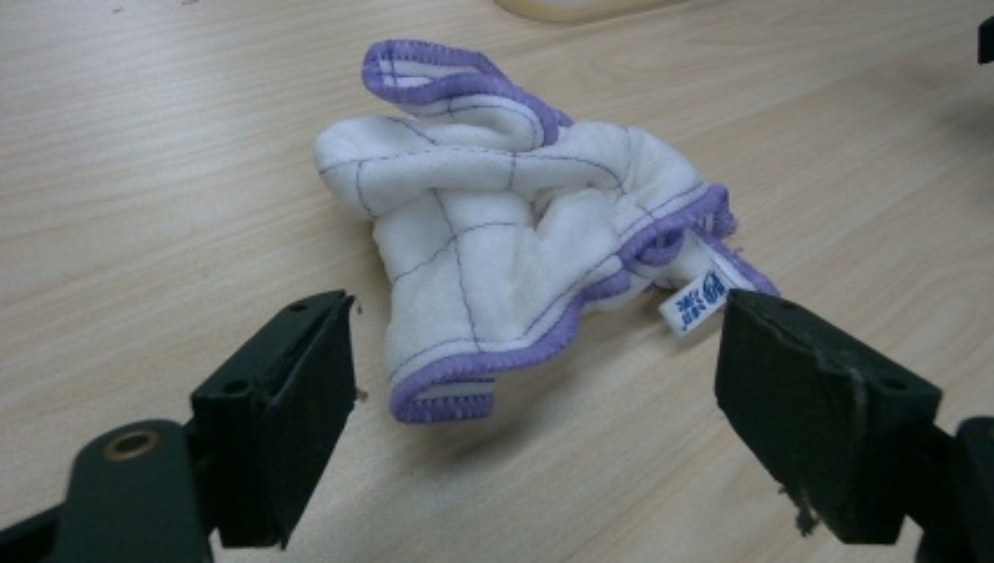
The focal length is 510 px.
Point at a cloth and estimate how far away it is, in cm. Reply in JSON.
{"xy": [542, 214], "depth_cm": 15.2}
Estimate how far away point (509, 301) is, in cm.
13.1
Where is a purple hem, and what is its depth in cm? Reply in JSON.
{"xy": [451, 87], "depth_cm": 15.5}
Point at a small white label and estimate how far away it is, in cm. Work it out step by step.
Position in the image: (699, 299)
Endpoints: (686, 287), (710, 316)
Span in the image = √((710 - 686)² + (316 - 287)²) = 38 px
Real span ≈ 1.2 cm
Distance = focal length · real span / span in the image = 510 · 1.2 / 38 = 16.1 cm
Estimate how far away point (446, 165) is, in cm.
14.3
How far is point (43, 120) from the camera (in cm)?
18.9
